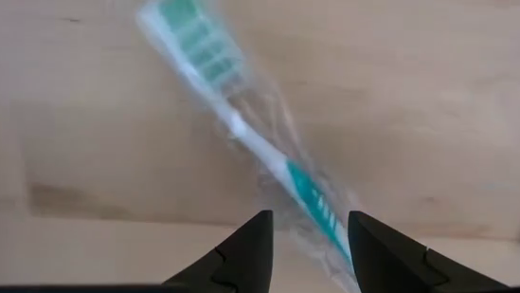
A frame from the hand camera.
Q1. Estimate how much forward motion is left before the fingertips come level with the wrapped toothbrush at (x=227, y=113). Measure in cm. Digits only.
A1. 1.5

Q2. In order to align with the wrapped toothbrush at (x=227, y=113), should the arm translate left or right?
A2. left

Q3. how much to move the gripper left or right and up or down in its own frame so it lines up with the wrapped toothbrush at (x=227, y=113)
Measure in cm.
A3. 3.1 to the left and 3.8 up

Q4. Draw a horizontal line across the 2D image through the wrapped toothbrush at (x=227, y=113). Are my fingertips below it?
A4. yes

